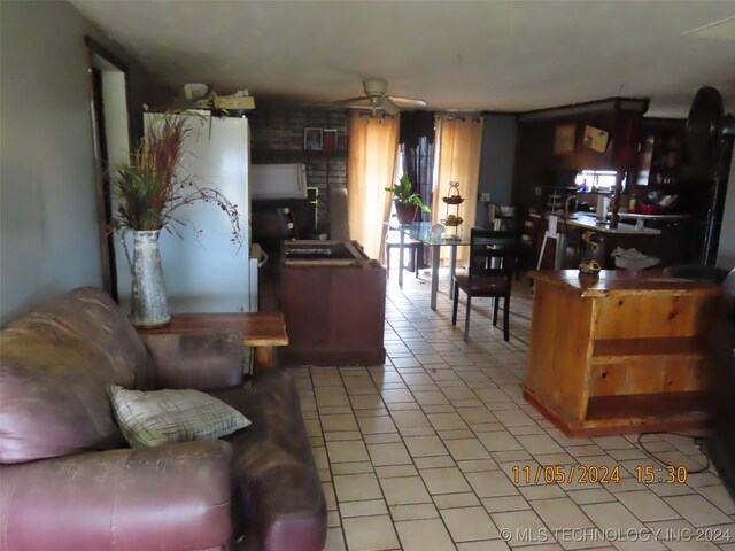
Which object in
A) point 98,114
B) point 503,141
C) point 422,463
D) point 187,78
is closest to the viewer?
point 422,463

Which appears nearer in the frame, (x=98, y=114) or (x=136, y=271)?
(x=136, y=271)

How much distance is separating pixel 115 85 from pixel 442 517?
3056 millimetres

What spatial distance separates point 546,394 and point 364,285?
131 centimetres

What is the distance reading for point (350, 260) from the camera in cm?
369

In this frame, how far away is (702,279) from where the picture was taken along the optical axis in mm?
3102

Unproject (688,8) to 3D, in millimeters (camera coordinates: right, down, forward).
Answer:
(1367, -1137, 2244)

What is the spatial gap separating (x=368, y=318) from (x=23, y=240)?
6.90ft

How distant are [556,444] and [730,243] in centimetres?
261

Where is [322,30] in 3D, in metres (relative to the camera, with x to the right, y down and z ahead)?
(-0.23, -1.27, 2.72)

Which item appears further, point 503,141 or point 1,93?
point 503,141

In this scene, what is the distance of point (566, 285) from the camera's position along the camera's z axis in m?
2.63

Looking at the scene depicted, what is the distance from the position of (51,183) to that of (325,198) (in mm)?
4331

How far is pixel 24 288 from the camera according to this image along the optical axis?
1.98 metres

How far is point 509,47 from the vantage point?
2.97 m

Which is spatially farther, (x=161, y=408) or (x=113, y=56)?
(x=113, y=56)

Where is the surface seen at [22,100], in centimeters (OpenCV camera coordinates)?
(-127, -65, 194)

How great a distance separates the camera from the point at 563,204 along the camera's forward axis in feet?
21.2

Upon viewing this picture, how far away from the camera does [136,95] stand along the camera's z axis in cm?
375

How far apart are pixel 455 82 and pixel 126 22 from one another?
2.51 meters

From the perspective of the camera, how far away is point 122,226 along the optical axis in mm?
2555

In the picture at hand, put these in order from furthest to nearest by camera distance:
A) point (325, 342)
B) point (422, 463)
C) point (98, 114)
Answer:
point (325, 342) → point (98, 114) → point (422, 463)

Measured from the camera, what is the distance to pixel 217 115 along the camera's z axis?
3.12m
